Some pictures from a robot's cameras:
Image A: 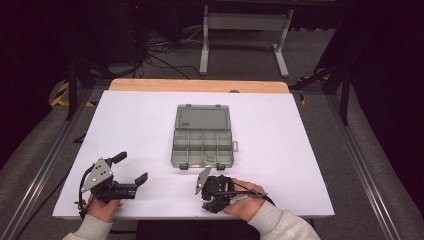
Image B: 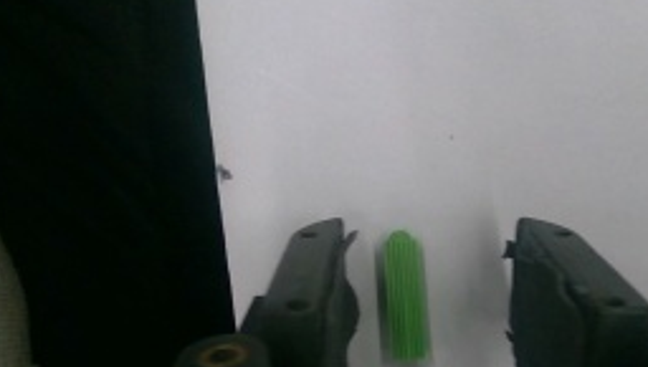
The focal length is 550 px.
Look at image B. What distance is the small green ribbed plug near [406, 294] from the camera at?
Approximately 106mm
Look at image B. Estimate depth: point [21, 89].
Approximately 214mm
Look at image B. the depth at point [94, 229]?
Approximately 205mm
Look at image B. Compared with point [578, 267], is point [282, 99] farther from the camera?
Yes
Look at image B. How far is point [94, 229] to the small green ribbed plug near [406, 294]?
Approximately 139mm
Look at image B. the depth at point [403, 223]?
Approximately 113mm
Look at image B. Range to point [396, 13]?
Approximately 119mm
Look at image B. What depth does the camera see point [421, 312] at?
Approximately 107mm
